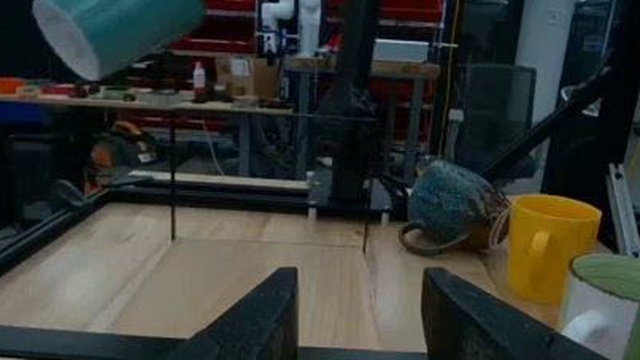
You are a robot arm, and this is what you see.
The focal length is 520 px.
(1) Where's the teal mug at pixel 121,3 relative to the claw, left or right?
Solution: left
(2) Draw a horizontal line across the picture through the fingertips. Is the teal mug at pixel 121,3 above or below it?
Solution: above
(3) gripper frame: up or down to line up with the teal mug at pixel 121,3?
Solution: up
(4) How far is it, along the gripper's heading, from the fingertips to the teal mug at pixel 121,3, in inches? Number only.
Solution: 14.5
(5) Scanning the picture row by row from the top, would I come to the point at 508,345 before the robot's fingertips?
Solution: no
